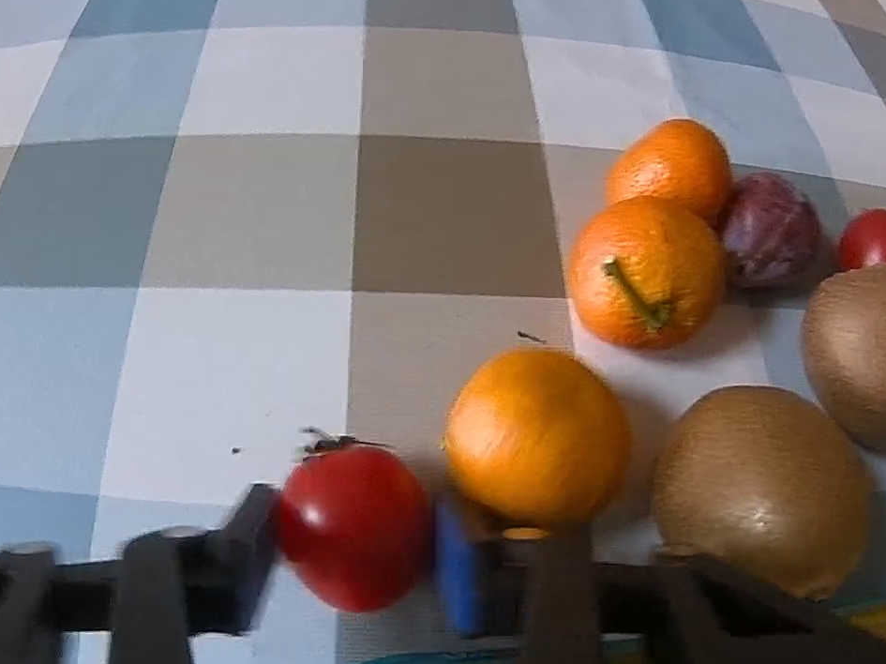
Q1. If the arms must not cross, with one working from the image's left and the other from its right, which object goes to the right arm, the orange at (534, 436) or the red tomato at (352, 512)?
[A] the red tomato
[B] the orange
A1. B

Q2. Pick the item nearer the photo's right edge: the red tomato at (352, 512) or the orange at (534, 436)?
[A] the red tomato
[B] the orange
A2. B

